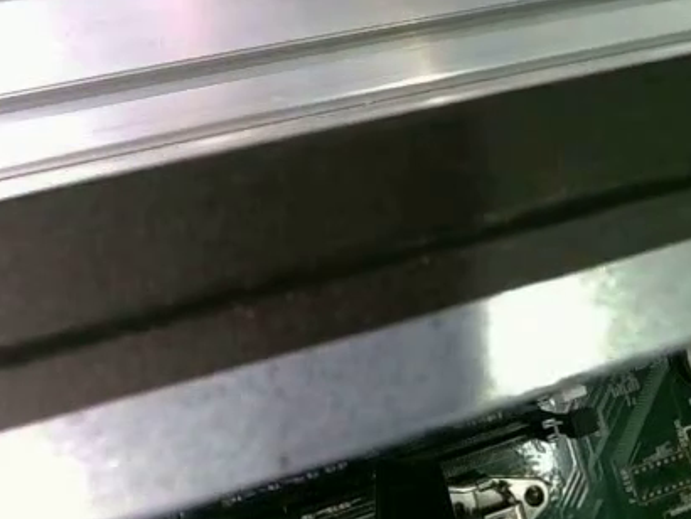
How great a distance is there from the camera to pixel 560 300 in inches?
1.60

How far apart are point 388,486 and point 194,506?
0.352 ft

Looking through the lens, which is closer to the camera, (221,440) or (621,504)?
(221,440)

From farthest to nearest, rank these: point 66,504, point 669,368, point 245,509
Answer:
point 669,368 → point 245,509 → point 66,504

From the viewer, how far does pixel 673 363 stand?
0.200 metres

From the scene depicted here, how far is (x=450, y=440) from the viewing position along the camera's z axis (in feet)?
0.614

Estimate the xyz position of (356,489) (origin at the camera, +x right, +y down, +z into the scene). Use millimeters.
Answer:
(3, 62, 182)

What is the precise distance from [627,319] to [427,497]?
10.0 cm

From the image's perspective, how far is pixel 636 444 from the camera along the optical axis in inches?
7.69

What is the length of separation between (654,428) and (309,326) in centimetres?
19.0

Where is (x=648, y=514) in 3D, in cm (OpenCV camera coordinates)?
(8.8, 7.4, 19.3)

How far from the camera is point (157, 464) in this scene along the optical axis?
0.036 metres

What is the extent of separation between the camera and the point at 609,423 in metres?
0.195

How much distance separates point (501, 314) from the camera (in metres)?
0.040

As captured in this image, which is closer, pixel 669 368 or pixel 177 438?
pixel 177 438

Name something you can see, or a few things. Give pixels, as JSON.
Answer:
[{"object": "case wall", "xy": [344, 258]}, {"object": "slatted table", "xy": [344, 7]}]

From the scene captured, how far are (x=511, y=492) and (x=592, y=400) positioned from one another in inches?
1.43

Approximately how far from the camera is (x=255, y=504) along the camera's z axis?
0.179 m
